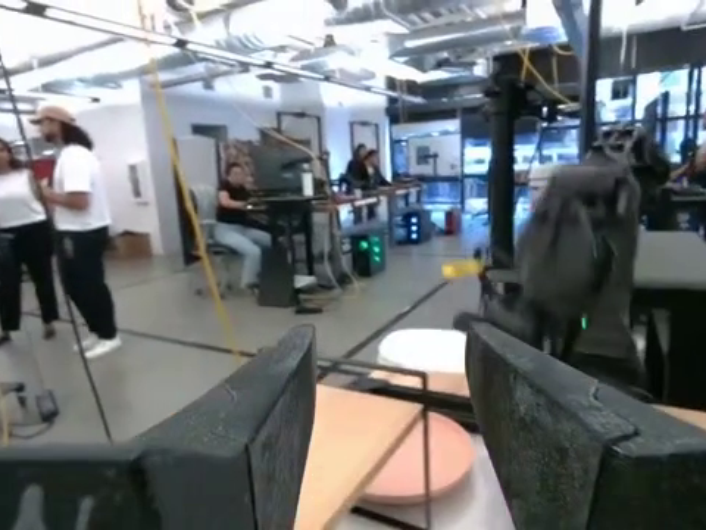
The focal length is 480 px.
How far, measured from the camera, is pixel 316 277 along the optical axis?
453.4 cm

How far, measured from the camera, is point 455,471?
552 mm

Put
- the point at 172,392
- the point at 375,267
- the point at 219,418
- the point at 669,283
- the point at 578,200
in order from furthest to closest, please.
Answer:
1. the point at 375,267
2. the point at 172,392
3. the point at 669,283
4. the point at 578,200
5. the point at 219,418

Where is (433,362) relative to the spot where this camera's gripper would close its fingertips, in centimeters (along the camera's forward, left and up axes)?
(119.4, -21.0, -24.8)

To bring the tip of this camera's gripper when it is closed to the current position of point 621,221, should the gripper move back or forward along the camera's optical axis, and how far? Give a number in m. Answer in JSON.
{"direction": "forward", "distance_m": 0.310}

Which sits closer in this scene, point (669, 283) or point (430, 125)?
point (669, 283)

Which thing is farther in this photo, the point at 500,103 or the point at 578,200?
the point at 500,103

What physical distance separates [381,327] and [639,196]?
3058mm

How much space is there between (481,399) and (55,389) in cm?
327.5

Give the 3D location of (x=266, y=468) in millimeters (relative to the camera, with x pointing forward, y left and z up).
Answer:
(67, 12, -29)

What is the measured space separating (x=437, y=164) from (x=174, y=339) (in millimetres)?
3469

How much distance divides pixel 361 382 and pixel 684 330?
0.596 m

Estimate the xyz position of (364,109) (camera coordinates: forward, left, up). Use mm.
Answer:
(5648, -130, 1833)

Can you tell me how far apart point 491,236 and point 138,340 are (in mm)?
3196

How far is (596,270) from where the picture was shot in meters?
0.394

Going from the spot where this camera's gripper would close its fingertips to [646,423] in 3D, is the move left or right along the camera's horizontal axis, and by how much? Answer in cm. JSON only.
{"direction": "right", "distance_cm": 2.9}

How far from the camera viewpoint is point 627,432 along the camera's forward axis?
60 millimetres

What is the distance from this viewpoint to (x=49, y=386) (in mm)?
2807

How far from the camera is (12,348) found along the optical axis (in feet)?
10.968

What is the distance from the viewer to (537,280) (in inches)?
15.99

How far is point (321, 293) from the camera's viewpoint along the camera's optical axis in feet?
13.957

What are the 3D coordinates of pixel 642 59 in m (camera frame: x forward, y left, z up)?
(4.957, -3.018, 2.142)

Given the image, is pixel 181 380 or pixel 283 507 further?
pixel 181 380

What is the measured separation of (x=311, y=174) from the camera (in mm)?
4286

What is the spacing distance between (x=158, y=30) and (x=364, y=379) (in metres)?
4.714

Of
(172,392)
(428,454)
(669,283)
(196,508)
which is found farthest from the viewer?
(172,392)

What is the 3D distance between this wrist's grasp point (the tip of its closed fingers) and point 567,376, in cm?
4.1
